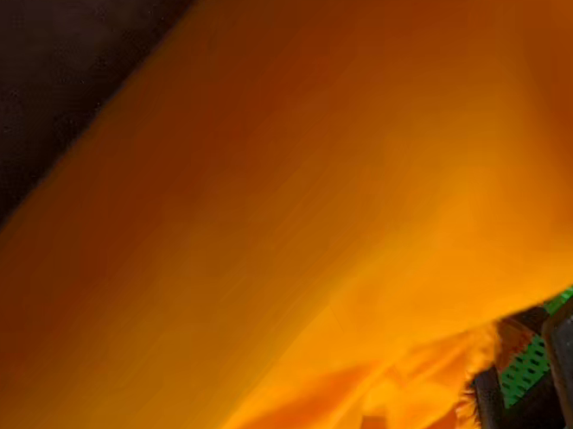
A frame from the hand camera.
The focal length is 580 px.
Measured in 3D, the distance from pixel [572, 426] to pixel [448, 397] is 4.4 cm.
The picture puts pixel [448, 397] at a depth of 17.7 cm.
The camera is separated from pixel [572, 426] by 13.9 cm.
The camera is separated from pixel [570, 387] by 13.8 cm.
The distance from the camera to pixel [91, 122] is 7.6 cm.
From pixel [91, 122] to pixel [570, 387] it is 12.4 cm.
